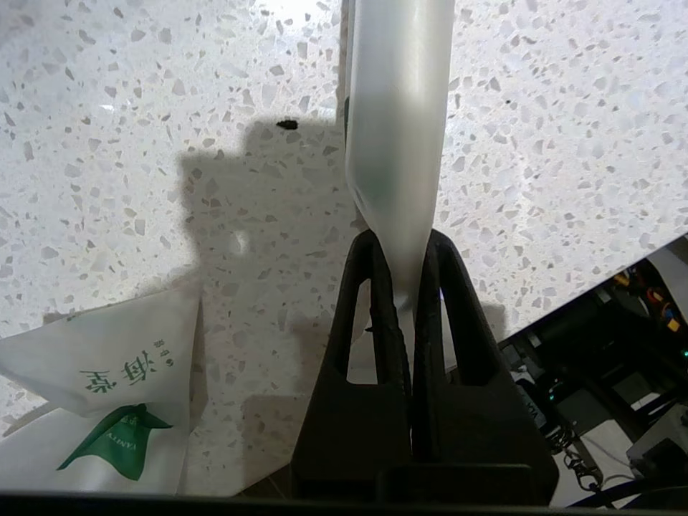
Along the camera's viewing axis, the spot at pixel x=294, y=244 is 0.158m out.
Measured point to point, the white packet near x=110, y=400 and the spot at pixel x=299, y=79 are 0.111m apart.
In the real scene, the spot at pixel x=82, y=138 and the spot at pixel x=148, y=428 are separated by 0.094m, point to point.
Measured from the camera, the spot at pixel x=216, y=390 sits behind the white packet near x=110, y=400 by 0.034m.
